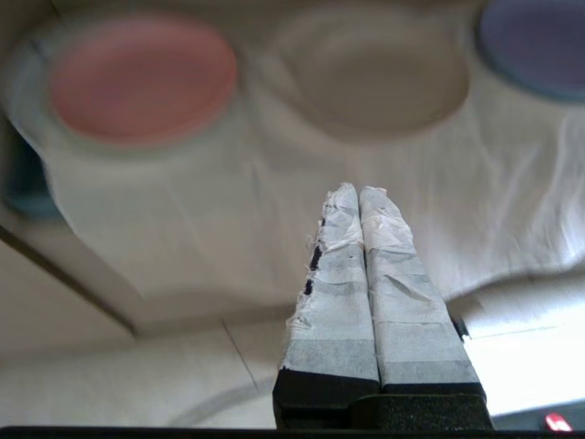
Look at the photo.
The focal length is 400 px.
From the camera's point of view, is the cloth at (299, 200) more than 0.88 m away?
Answer: no
depth of point (91, 107)
Answer: From the viewpoint of this photo, point (91, 107) is 0.443 m away.
Between the cloth at (299, 200) and the plate at (370, 82), how far is it?
Answer: The distance of the plate at (370, 82) from the cloth at (299, 200) is about 0.166 m.
Tell me the distance from the camera to point (87, 174).
Answer: Seen from the camera, point (87, 174) lies at a depth of 0.407 m.
Work out how far point (569, 210) is from the camera's viewpoint.
Answer: The distance between the lens and point (569, 210) is 0.495 m.
